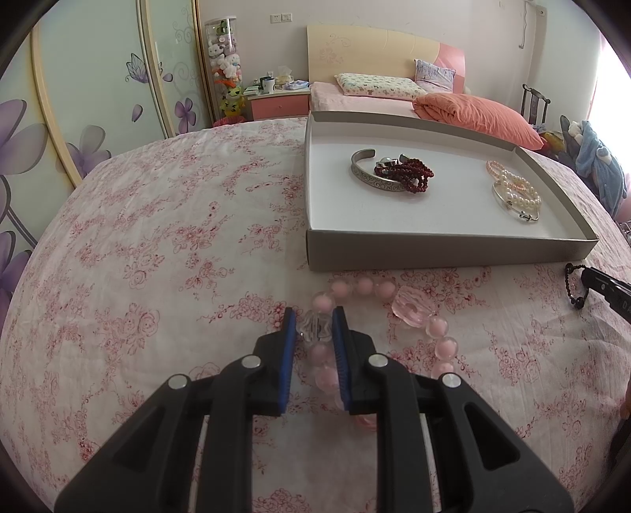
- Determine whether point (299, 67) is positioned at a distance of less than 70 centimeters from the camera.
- Nope
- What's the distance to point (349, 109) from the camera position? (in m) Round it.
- It's roughly 1.19 meters from the lens.
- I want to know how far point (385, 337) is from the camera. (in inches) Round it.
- Estimated at 5 inches.
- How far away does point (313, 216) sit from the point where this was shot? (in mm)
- Estimated at 177 millimeters.
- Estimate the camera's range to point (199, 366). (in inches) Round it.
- Estimated at 4 inches.
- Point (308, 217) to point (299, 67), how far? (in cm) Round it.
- They're about 212 centimeters apart.
